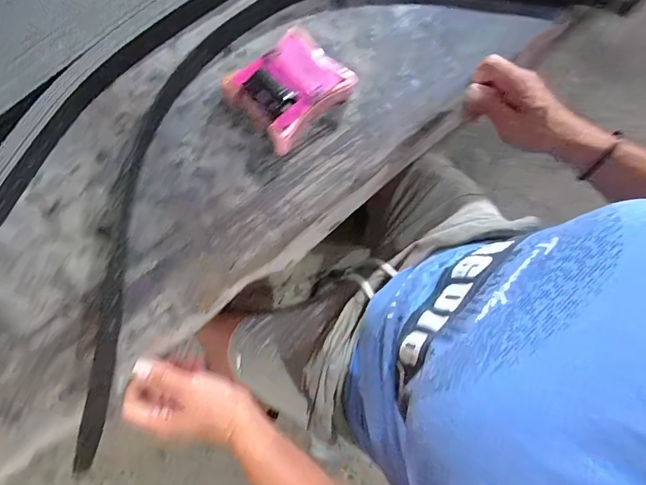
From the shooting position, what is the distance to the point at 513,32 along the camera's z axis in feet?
1.796

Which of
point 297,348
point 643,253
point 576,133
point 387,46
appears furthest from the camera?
point 297,348

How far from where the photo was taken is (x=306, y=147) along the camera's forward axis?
17.95 inches

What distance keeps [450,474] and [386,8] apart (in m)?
0.524

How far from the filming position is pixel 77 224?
40.6cm

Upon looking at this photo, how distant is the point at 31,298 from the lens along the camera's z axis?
0.383m

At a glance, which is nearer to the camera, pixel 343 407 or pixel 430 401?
pixel 430 401

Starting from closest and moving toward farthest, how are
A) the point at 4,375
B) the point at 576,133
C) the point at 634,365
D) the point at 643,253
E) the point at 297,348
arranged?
the point at 634,365
the point at 643,253
the point at 4,375
the point at 576,133
the point at 297,348

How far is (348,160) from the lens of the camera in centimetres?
46.5

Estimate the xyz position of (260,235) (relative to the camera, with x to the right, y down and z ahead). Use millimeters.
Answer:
(-68, -8, 427)

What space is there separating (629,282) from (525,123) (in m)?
0.242

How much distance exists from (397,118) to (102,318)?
39.7 centimetres

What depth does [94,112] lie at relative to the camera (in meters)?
0.462

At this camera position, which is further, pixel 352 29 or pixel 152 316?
pixel 352 29

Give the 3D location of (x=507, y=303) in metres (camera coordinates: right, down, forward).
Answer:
(0.118, 0.039, 0.272)

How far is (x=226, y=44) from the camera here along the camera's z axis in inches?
19.32

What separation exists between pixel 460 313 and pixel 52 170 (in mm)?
441

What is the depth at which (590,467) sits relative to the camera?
0.173m

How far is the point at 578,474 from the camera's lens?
0.175 m

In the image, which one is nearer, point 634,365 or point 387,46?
point 634,365

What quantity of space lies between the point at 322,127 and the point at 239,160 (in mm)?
105

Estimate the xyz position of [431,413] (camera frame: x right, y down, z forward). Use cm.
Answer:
(6.3, 10.0, 24.7)

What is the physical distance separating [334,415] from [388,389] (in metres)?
0.167
